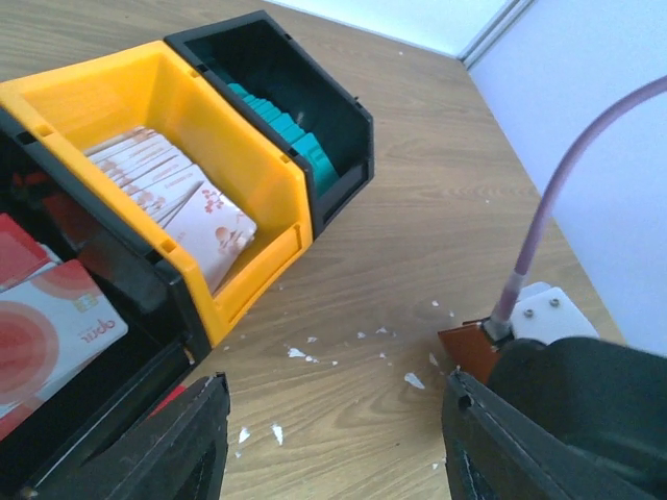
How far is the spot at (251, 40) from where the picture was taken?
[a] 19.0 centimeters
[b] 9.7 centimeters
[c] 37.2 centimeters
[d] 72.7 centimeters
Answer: [c] 37.2 centimeters
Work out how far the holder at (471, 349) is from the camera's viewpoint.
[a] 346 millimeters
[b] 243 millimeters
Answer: [a] 346 millimeters
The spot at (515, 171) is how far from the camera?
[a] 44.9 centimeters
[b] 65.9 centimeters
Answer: [b] 65.9 centimeters
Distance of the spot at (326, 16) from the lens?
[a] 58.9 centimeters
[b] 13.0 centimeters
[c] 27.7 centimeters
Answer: [a] 58.9 centimeters
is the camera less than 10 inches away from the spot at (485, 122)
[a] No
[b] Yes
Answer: [a] No
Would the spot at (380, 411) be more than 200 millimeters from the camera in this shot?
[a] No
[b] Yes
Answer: [b] Yes
